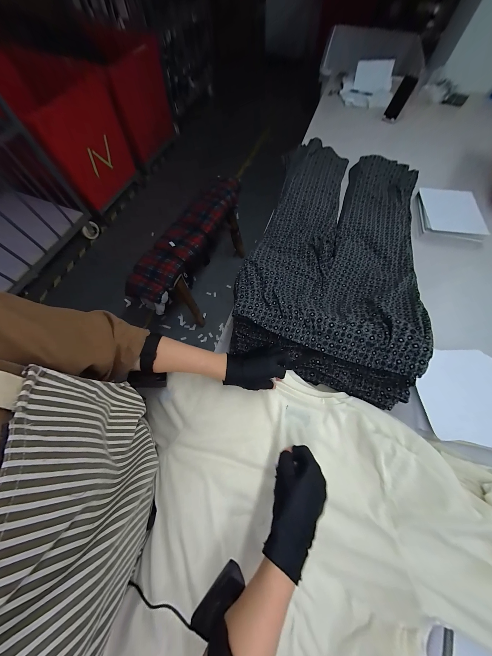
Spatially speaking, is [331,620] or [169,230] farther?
[169,230]

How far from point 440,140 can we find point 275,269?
5.646 ft

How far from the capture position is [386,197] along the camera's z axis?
854 millimetres

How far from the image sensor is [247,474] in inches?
17.02

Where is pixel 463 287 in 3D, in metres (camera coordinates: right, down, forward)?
(0.869, -0.163, 0.835)

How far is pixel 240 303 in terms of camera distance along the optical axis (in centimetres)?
45.2

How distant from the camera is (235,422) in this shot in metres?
0.445

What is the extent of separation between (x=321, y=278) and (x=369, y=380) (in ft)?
1.015

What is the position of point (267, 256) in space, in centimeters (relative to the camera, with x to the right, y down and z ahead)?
(6.2, -20.3, 59.3)

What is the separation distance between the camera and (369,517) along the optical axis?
381 mm

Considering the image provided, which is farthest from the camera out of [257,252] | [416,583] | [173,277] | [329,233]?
[173,277]

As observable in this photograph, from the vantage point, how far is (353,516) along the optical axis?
1.279ft

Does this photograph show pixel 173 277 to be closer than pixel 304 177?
No

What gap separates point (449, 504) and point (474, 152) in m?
2.001

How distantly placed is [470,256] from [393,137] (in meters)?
1.105

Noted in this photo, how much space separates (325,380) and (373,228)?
0.634 m

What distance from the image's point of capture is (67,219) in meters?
1.730

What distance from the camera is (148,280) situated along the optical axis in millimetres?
1070

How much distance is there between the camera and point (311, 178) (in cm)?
87.6

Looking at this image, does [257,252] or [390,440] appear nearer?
[390,440]

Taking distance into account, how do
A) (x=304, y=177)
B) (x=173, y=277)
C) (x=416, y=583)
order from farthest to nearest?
(x=173, y=277) > (x=304, y=177) > (x=416, y=583)

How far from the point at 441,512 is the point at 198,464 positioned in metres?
0.434

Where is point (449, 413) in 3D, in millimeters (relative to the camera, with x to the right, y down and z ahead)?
(513, 215, 527)
